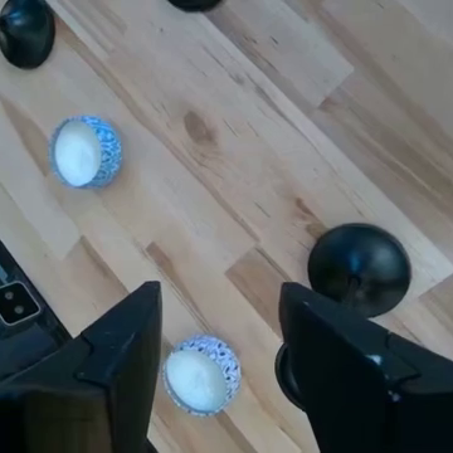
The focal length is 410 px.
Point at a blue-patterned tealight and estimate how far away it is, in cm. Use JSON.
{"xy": [84, 142], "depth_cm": 34.8}
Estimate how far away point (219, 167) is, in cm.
33.1
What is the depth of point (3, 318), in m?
0.39
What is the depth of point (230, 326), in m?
0.35
